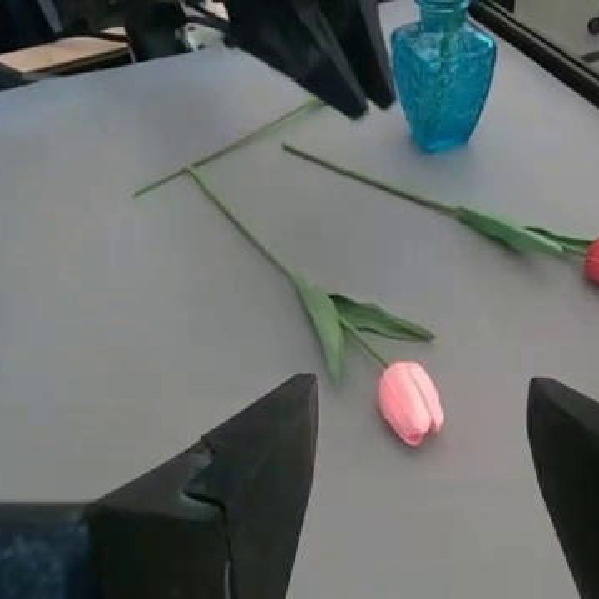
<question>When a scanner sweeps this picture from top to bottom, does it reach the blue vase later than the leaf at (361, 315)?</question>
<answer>no</answer>
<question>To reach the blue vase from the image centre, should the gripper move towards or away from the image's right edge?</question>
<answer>towards</answer>
